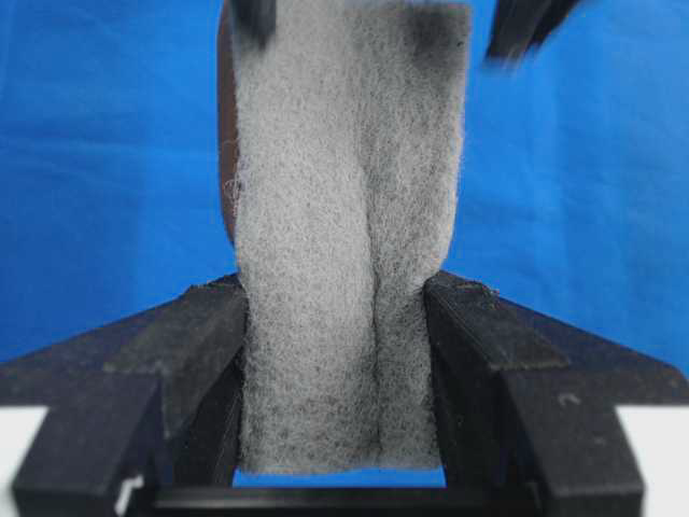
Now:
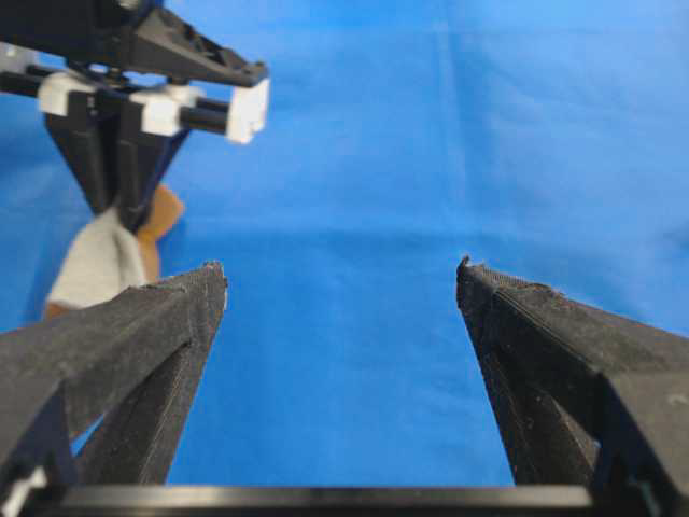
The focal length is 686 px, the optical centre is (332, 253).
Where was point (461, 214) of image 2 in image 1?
[555, 175]
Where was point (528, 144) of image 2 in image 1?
[656, 72]
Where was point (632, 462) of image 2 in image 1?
on the gripper
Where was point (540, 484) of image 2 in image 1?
on the gripper
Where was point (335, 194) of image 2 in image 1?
hidden
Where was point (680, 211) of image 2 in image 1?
out of view
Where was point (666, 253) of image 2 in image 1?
out of view
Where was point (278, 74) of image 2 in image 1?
out of view
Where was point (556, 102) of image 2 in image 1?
out of view
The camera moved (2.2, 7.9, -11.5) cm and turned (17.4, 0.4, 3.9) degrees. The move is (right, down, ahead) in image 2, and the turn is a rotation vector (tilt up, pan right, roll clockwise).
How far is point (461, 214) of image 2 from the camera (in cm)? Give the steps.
In image 1: (555, 175)
Lens distortion: small
Corrected for the turn = (555, 175) rotated by (-17.4, -0.4, -3.9) degrees = (553, 370)
Shift in y = 370 - 214 = 156 px
Pixels from centre = 370 - 253 = 117 px
Depth = (focal length * move down - pixels from centre * move ahead) / shift = (686 * 7.9 - 117 * (-11.5)) / 156 = (5419.4 - (-1345.5)) / 156 = 6764.9 / 156 = 43.4 cm
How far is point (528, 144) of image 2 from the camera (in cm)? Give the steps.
In image 1: (656, 72)
Lens distortion: small
Corrected for the turn = (656, 72) rotated by (-17.4, -0.4, -3.9) degrees = (633, 264)
Shift in y = 264 - 144 = 120 px
Pixels from centre = 264 - 253 = 11 px
Depth = (focal length * move down - pixels from centre * move ahead) / shift = (686 * 7.9 - 11 * (-11.5)) / 120 = (5419.4 - (-126.5)) / 120 = 5545.9 / 120 = 46.2 cm
